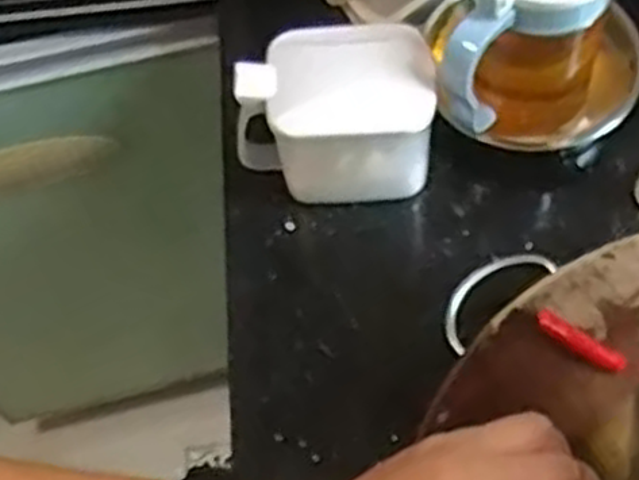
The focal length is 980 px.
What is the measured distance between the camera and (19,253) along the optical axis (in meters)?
1.02

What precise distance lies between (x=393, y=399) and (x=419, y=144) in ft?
0.48

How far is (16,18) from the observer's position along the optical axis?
2.360 feet

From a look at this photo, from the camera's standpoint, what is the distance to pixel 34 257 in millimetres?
1030

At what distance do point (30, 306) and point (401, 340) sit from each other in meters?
0.66

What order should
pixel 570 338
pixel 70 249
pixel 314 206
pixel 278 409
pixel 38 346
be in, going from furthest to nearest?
pixel 38 346, pixel 70 249, pixel 314 206, pixel 278 409, pixel 570 338

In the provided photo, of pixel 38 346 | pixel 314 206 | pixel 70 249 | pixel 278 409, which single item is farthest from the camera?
pixel 38 346

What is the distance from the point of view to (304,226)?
1.949 feet

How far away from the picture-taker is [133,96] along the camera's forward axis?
79.7 centimetres

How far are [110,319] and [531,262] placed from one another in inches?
28.86

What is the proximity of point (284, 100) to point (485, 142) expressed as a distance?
132 mm

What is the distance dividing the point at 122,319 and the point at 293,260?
649 millimetres

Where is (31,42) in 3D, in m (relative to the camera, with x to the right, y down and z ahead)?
(-0.218, -0.149, 0.741)

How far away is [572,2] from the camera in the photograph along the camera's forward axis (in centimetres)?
51.1

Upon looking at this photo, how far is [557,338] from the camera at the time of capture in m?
0.49

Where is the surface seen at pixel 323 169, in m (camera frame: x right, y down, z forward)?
(0.002, -0.041, 0.571)

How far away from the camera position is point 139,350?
1.25 m

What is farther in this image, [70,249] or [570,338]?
[70,249]

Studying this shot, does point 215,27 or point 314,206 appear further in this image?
point 215,27

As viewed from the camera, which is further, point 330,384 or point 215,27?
point 215,27

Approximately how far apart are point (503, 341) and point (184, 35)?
0.39m

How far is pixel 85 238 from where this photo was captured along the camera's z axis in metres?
1.03

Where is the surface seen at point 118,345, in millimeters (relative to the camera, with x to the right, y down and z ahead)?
(-249, 130, 1225)
